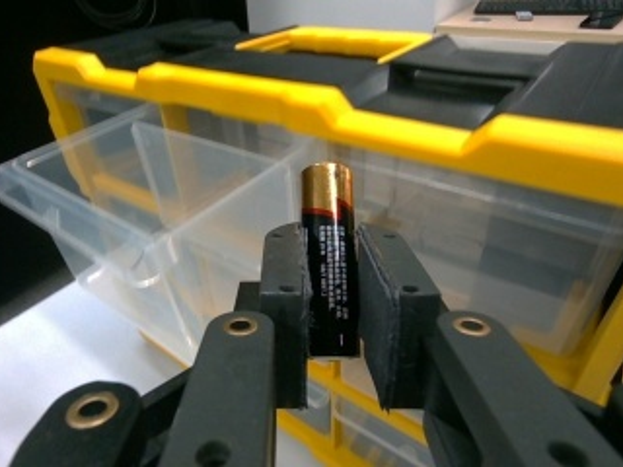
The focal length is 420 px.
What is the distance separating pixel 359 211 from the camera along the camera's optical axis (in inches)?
8.17

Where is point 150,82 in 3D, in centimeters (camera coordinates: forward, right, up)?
(23.2, -9.0, 8.4)

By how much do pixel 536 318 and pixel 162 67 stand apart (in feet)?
0.742

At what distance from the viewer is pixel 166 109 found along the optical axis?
243 mm

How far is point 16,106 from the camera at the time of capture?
114.5cm

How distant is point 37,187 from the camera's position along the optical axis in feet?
0.562

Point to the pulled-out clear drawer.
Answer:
(145, 222)

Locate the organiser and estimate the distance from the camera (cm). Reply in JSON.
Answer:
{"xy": [565, 160], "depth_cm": 13.2}

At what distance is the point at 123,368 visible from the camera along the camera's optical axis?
44.7 centimetres

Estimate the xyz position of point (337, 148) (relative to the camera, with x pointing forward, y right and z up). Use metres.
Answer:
(0.185, 0.011, 0.037)

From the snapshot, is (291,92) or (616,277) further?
(291,92)

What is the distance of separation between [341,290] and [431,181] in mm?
84

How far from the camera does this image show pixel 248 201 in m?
0.162

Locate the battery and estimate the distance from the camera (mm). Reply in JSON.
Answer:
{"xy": [329, 263], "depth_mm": 101}

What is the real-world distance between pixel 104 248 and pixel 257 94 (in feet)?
0.324

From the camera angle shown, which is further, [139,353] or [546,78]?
[139,353]

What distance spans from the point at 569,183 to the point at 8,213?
1.486 m

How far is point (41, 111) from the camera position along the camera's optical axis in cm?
120.5

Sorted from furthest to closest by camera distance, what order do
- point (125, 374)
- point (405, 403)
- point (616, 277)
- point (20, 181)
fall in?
point (125, 374)
point (20, 181)
point (616, 277)
point (405, 403)

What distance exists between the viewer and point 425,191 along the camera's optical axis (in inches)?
6.62
